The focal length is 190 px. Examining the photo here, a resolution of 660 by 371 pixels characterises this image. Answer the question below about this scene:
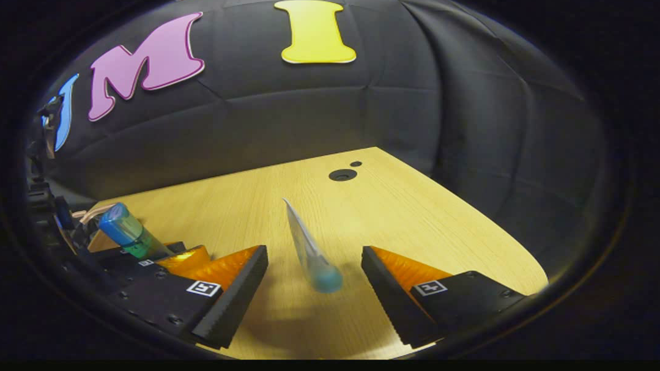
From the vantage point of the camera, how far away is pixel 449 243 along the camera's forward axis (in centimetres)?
16.7

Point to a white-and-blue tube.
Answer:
(311, 253)

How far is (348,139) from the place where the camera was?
18.49 inches

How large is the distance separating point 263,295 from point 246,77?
0.41 m

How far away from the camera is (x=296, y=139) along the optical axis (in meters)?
0.42

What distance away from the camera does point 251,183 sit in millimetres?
362

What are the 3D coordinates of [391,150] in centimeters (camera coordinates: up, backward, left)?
(12.3, -53.9, -19.2)

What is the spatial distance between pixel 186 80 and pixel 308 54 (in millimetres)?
270

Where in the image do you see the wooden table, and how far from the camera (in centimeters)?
[408, 216], 22.7 centimeters

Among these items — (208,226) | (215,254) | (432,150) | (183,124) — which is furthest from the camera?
(432,150)

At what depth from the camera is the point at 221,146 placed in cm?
37.0

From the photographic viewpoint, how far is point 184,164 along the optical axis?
357mm

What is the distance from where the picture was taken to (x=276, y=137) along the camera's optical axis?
40.3 centimetres

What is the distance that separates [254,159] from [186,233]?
0.27 meters

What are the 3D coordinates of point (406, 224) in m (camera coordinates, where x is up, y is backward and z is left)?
(-0.055, -0.212, -0.097)

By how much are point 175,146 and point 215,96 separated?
0.571 ft

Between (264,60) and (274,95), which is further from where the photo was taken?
(274,95)

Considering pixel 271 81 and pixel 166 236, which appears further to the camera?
pixel 271 81

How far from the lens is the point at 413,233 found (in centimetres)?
19.5
